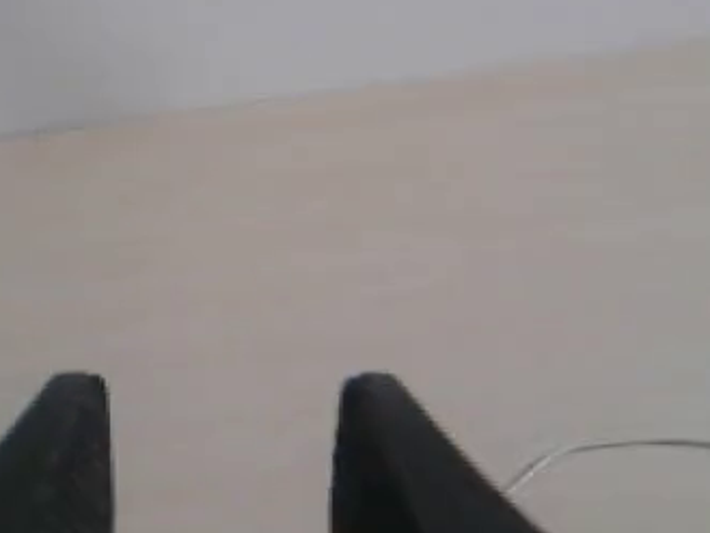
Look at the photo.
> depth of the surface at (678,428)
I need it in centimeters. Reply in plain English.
The range from the camera to the surface at (678,428) is 46.0 cm.
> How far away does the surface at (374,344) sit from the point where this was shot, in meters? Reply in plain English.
The distance from the camera to the surface at (374,344) is 0.511 m.
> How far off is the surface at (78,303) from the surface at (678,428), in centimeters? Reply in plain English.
distance from the surface at (678,428) to the surface at (78,303) is roughly 29.4 cm
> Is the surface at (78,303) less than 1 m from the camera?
Yes.
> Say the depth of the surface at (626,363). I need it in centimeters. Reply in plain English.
The camera sees the surface at (626,363) at a depth of 48.8 cm.
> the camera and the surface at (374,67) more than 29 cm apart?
Yes.
